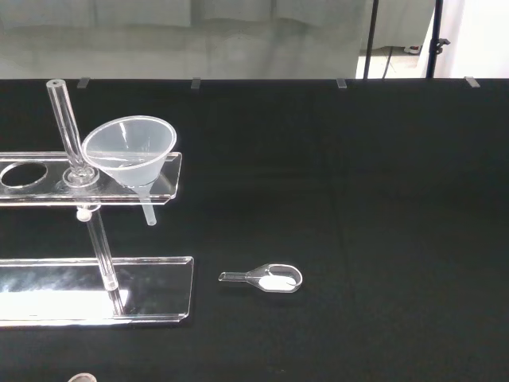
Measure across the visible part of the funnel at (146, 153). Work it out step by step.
True size ≈ 7.5 cm
Opposite edges: (118, 182), (172, 128)
Size in the image = √((172 − 118)² + (182 − 128)²) = 76 px
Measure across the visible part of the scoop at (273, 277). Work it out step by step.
True size ≈ 10.6 cm
Opposite edges: (220, 274), (302, 279)
Size in the image = √((302 − 220)² + (279 − 274)²) = 82 px
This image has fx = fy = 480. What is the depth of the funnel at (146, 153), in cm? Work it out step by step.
Depth = focal length × true size / size in the image = 480 × 7.5 / 76 = 47.4 cm
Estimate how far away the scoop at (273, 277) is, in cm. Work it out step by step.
Depth = focal length × true size / size in the image = 480 × 10.6 / 82 = 62.0 cm
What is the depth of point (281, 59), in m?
1.407
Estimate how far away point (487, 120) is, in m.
0.939
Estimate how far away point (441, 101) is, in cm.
99.1
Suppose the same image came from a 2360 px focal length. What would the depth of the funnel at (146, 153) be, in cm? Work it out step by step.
Depth = focal length × true size / size in the image = 2360 × 7.5 / 76 = 232.9 cm
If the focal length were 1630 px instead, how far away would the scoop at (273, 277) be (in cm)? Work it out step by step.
Depth = focal length × true size / size in the image = 1630 × 10.6 / 82 = 210.7 cm
